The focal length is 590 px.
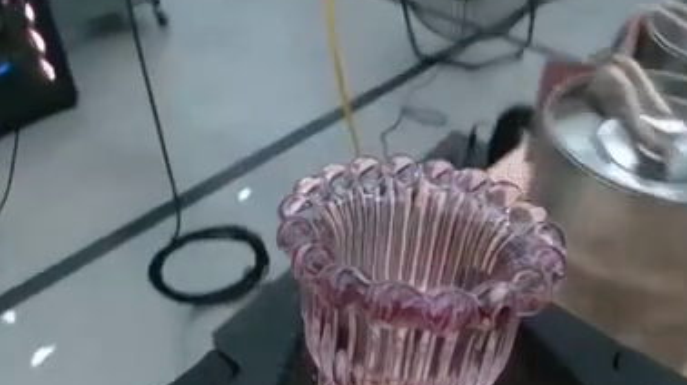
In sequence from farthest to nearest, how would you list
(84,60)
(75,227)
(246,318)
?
(84,60), (75,227), (246,318)

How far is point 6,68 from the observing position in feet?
6.676

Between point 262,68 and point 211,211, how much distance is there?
0.895 meters

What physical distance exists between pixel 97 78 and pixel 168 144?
61.9 cm

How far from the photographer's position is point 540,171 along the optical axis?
0.194m

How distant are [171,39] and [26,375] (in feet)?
5.721

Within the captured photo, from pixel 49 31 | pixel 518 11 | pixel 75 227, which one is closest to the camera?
pixel 75 227

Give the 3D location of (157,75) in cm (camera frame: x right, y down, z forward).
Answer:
(-77.7, -48.8, 243.9)

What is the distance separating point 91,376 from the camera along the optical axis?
1.355 m

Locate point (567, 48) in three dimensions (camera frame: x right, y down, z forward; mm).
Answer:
(975, -628, 2558)

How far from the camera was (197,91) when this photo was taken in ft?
7.655

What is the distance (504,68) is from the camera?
2.437 metres

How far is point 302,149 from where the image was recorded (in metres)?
2.029

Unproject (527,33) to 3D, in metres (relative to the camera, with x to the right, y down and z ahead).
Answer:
(0.825, -0.712, 2.633)

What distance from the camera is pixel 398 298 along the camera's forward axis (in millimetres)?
71

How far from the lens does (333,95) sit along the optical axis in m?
2.299

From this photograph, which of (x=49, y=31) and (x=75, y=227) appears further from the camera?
(x=49, y=31)

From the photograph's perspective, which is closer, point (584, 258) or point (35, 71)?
point (584, 258)

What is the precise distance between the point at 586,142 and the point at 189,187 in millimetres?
1774

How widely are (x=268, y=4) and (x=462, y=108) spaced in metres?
1.274

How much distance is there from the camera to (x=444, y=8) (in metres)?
2.444

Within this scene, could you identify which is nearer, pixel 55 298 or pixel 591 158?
pixel 591 158

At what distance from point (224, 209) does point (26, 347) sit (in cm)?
64.7
